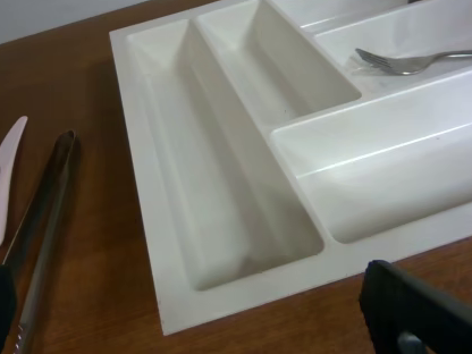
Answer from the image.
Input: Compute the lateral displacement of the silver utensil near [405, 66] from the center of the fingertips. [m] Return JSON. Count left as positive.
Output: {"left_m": -0.205}
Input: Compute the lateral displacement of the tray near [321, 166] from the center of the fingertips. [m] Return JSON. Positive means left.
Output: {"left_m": -0.099}
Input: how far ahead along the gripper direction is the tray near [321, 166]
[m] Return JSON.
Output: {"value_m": 0.175}
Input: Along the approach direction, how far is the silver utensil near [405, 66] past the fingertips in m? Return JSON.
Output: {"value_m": 0.280}
